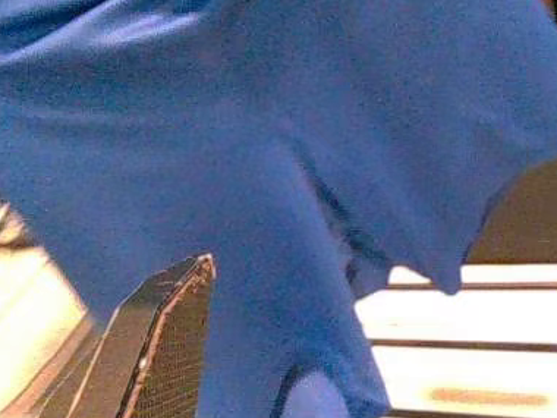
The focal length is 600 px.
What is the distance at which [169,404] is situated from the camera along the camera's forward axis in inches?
3.41

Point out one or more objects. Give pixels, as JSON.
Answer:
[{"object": "shirt", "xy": [280, 126]}]

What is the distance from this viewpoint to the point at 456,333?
3.105 feet

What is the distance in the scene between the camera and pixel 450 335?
0.948m

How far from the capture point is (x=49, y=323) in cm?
88.1

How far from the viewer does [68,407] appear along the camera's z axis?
0.252 ft
